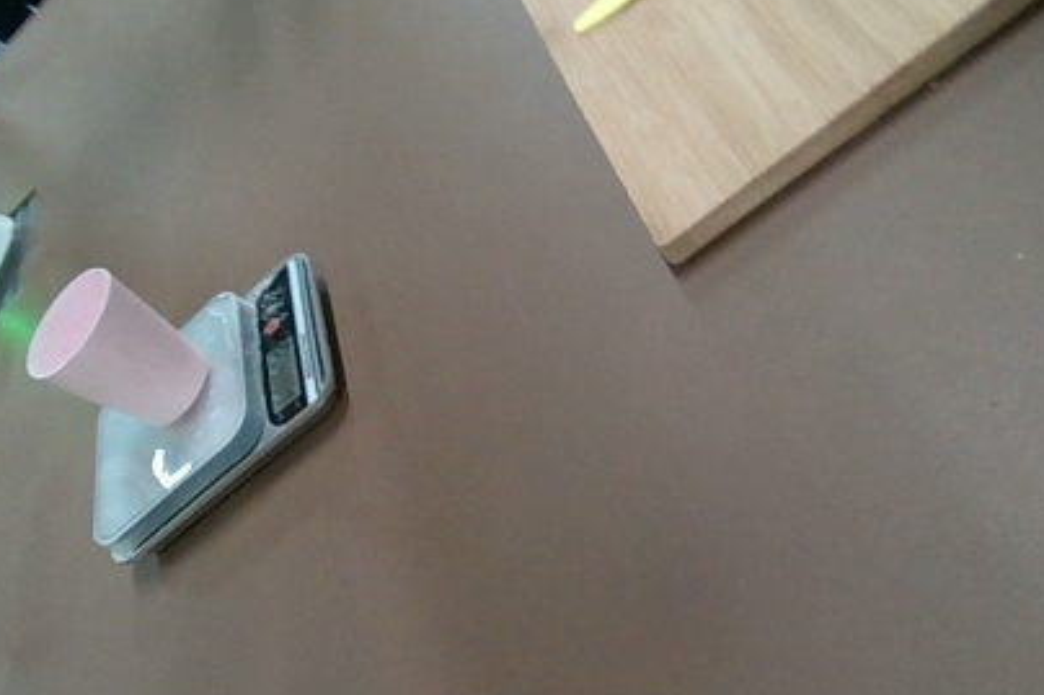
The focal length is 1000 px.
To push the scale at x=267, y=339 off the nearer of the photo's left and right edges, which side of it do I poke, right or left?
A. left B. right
B. right
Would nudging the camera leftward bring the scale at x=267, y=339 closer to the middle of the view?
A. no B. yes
B. yes
